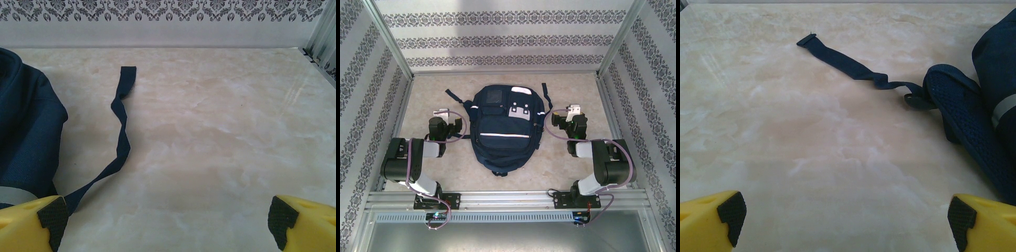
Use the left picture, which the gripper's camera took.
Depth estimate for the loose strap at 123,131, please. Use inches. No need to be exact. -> 9 inches, roughly.
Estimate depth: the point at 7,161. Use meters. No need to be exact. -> Approximately 0.15 meters.
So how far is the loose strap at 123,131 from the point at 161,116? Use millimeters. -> It's about 54 millimeters.
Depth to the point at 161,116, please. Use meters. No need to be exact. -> I'd say 0.26 meters.
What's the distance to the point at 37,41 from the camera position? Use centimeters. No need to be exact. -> Somewhere near 43 centimeters.
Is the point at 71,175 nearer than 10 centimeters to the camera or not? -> no
